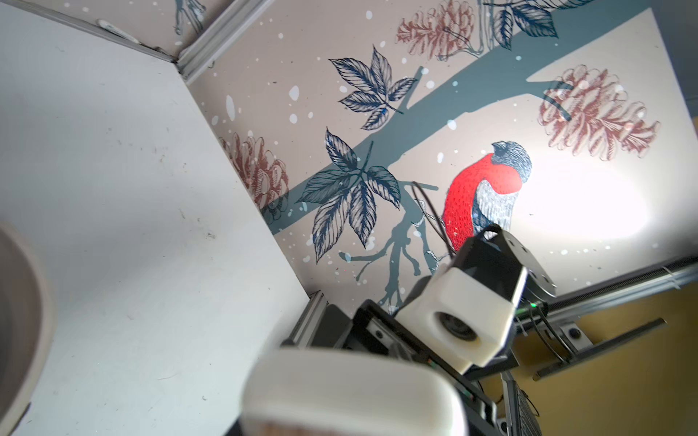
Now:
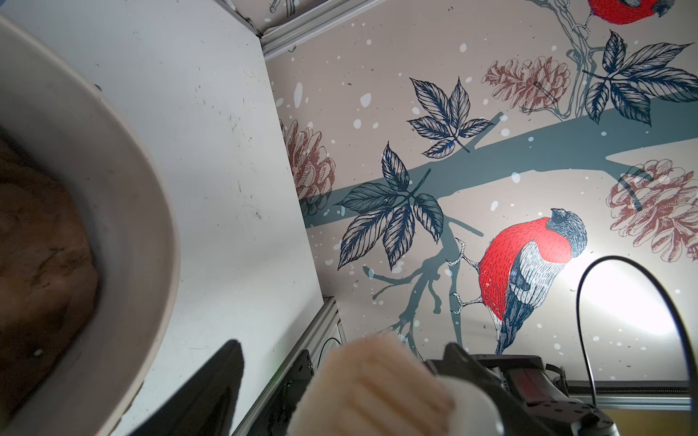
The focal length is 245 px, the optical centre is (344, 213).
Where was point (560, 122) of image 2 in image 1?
[477, 59]
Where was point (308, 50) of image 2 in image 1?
[227, 61]
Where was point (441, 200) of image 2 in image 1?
[390, 167]
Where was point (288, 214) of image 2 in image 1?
[248, 225]
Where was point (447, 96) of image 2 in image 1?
[368, 66]
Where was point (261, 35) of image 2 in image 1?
[176, 60]
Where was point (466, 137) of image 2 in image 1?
[396, 100]
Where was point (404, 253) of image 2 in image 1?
[372, 229]
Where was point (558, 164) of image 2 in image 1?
[487, 100]
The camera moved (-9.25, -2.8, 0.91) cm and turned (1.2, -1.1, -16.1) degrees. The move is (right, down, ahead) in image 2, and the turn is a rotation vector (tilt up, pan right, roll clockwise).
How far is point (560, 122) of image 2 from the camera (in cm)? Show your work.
Same point in image 1: (477, 59)
Lens distortion: small, but non-square pixels can throw off triangulation
Estimated depth ≈ 54.7 cm
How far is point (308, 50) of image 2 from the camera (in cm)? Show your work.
Same point in image 1: (227, 61)
Lens distortion: small, but non-square pixels can throw off triangulation
Estimated depth ≈ 69.4 cm
